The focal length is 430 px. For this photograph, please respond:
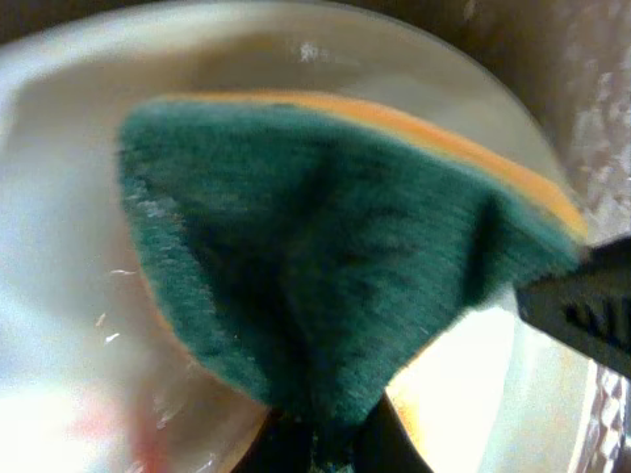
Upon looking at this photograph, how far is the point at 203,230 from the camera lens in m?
0.100

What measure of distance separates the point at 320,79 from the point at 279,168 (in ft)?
0.083

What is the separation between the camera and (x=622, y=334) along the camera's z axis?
0.114 meters

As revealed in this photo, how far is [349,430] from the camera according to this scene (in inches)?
2.95

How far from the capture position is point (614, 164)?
0.530 ft

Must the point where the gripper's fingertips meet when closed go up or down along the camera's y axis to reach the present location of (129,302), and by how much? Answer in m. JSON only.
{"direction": "up", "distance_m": 0.018}

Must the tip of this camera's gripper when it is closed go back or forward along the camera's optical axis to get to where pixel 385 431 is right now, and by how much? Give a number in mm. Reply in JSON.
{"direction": "back", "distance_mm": 28}

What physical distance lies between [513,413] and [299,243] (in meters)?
0.122

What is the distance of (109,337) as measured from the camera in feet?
0.340

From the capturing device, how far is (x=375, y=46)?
10.8 centimetres

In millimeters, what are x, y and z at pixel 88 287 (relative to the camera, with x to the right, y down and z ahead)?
(-52, 12, 100)

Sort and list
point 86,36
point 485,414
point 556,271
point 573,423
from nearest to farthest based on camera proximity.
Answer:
point 86,36 < point 556,271 < point 485,414 < point 573,423

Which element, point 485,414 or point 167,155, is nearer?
point 167,155

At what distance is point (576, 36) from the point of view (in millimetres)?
142

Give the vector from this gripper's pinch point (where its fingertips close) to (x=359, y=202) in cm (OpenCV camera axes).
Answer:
(0.7, -4.2, 0.8)

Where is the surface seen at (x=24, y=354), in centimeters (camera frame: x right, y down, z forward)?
(-6.3, 2.6, 9.5)

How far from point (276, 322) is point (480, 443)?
0.349 feet

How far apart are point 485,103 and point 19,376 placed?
141 millimetres

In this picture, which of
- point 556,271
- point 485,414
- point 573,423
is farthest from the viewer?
point 573,423

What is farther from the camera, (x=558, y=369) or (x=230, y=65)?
(x=558, y=369)

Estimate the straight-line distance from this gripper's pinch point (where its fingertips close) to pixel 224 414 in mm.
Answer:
33

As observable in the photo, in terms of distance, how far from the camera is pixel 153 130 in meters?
0.094

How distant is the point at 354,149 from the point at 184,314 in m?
0.056

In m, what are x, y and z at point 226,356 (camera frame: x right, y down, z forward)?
(-0.021, 0.028, 0.101)

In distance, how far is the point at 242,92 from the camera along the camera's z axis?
3.93 inches

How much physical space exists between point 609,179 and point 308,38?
0.440ft
